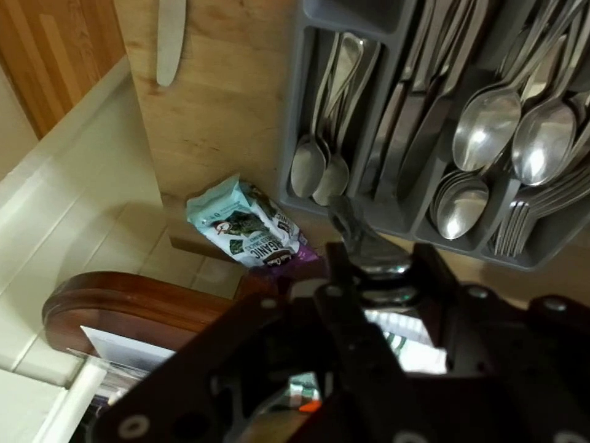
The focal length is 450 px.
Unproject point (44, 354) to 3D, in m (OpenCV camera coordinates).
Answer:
(-0.324, 0.173, 0.584)

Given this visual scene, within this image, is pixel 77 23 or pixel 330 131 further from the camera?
pixel 77 23

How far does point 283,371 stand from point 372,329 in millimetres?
32

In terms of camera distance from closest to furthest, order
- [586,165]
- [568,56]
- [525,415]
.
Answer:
[525,415] → [568,56] → [586,165]

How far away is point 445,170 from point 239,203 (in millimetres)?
199

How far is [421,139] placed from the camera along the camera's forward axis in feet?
1.244

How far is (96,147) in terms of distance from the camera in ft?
2.707

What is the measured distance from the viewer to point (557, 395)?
0.078 m

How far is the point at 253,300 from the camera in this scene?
0.119 m

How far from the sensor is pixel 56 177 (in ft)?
2.517

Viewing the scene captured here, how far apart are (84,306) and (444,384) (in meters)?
0.447

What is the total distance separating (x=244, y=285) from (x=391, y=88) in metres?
0.246

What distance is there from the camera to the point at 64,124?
83.7 centimetres

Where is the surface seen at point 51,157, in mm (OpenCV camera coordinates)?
(-422, -111, 785)

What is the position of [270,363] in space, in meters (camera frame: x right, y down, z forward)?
(-0.007, 0.037, 0.118)

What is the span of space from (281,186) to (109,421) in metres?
0.349

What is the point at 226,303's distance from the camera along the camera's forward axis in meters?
0.441

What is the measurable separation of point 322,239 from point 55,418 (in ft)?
1.243

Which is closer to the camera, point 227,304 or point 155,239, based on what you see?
point 227,304

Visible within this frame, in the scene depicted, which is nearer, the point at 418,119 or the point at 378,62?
the point at 378,62

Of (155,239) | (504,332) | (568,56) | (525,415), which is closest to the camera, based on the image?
(525,415)

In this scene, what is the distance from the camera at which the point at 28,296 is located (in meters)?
0.635

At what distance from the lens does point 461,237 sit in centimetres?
42.4
